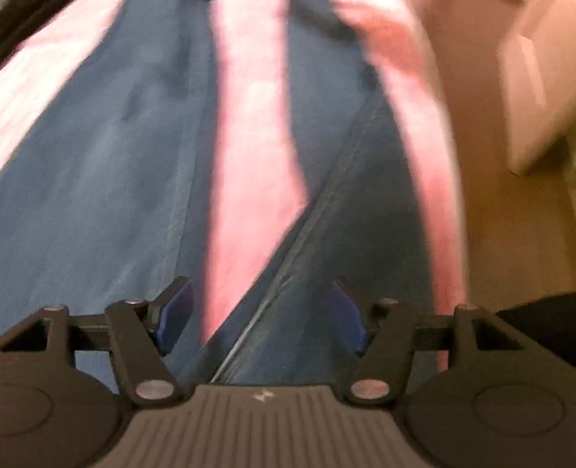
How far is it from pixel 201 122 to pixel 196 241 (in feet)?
0.39

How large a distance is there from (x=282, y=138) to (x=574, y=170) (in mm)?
1505

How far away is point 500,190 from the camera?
1169 mm

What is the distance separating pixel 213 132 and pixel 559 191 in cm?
152.2

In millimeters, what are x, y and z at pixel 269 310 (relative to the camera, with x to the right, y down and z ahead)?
(-12, 53, 252)

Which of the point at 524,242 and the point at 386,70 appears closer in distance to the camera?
the point at 386,70

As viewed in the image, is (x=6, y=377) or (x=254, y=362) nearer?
(x=6, y=377)

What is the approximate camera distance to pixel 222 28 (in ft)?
1.26

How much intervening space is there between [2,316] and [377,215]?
314 mm

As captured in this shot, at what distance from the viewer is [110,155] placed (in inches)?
11.36

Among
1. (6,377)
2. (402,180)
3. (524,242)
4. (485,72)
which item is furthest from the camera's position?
(485,72)

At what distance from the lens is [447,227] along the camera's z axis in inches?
12.11

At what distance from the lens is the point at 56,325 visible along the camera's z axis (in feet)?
0.26

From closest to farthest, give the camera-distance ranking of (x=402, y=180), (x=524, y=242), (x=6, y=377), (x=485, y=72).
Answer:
1. (x=6, y=377)
2. (x=402, y=180)
3. (x=524, y=242)
4. (x=485, y=72)

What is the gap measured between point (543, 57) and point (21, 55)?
159.1cm

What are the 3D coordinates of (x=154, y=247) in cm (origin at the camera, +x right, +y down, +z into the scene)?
(-9.7, 1.1, 25.6)

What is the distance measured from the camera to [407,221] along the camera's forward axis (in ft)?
0.98

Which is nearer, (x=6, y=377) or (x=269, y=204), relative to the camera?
(x=6, y=377)

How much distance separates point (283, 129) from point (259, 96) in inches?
1.85

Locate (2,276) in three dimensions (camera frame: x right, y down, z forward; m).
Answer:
(-0.228, 0.039, 0.229)

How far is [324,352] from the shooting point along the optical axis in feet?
0.80

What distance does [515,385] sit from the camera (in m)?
0.06

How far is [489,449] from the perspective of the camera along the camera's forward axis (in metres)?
0.05
